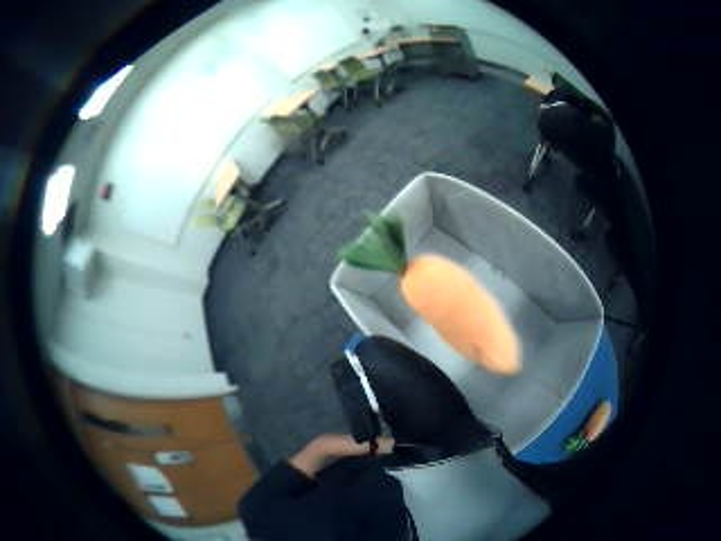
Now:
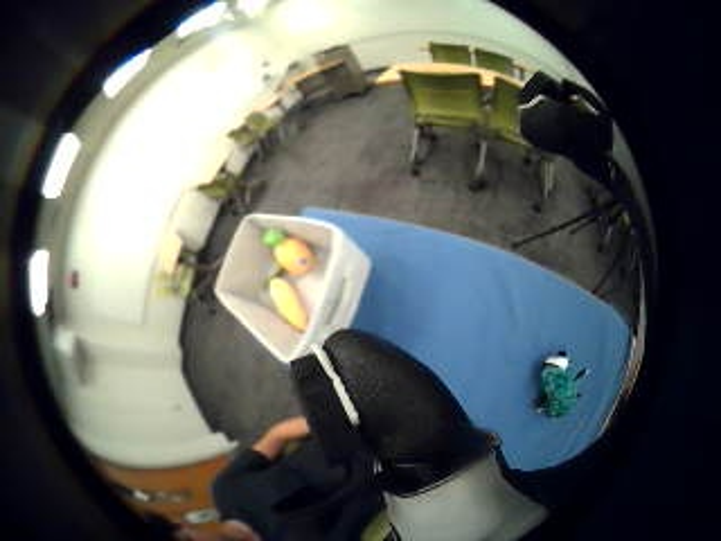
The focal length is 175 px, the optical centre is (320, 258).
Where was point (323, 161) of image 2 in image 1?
[420, 133]
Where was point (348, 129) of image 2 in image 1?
[455, 109]
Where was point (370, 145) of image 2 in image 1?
[478, 138]
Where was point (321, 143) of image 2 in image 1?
[421, 111]
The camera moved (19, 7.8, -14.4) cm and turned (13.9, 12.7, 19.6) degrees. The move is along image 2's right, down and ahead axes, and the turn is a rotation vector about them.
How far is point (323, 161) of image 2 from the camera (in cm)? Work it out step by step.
Match in image 1: (420, 133)
Lens distortion: too large to triangulate
Depth: about 181.8 cm
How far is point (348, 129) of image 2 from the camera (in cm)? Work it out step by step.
Match in image 1: (455, 109)
Lens distortion: too large to triangulate
Depth: about 185.9 cm
